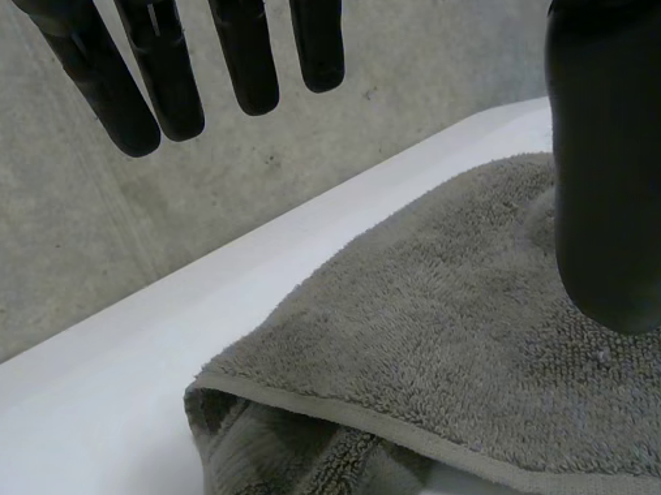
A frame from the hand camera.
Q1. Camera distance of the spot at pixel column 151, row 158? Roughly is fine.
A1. 0.61 metres

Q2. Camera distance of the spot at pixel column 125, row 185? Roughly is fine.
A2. 0.60 metres

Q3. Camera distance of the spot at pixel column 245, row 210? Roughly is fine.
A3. 0.69 metres

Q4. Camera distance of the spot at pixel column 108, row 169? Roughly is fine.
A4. 0.59 metres

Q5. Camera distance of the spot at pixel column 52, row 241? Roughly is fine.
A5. 0.56 metres

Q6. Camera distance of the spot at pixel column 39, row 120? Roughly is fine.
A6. 0.54 metres

